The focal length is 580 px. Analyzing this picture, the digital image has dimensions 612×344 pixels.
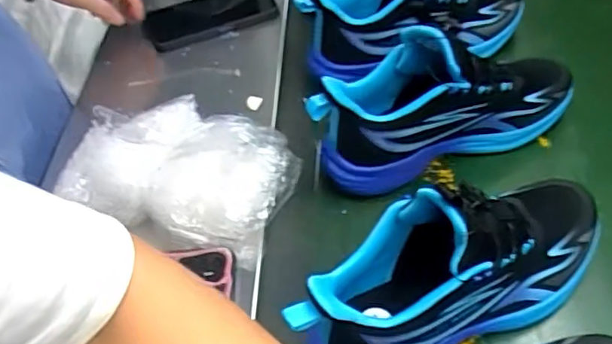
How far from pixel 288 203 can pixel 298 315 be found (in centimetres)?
20.2

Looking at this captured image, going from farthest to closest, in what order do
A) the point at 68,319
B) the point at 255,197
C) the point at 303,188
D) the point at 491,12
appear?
the point at 491,12 > the point at 303,188 > the point at 255,197 > the point at 68,319

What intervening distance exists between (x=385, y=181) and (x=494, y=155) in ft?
0.43

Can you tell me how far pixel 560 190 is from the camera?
51.0 cm

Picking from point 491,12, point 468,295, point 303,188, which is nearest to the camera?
point 468,295

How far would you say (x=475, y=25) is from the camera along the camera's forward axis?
681 mm

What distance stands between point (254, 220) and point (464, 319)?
20.6 centimetres

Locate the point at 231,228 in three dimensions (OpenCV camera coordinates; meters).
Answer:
(-0.067, 0.051, 0.524)

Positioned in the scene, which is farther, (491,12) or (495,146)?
(491,12)

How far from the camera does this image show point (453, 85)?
0.51m

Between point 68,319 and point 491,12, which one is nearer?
point 68,319

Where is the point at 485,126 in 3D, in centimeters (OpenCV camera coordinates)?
(18.1, -4.6, 57.7)

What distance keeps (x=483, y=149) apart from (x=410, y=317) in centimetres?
27.0

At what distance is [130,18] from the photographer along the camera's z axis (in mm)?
752

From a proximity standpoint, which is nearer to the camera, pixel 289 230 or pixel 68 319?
pixel 68 319

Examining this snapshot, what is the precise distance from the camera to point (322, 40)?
0.64 metres

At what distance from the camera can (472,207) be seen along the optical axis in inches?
15.31

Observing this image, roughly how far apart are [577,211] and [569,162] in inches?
4.37

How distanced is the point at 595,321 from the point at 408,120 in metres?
0.24

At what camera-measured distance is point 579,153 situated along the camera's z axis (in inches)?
23.50

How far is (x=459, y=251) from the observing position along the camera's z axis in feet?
1.27

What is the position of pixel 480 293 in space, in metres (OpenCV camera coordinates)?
(0.128, 0.090, 0.418)

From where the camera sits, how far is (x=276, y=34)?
2.580 feet
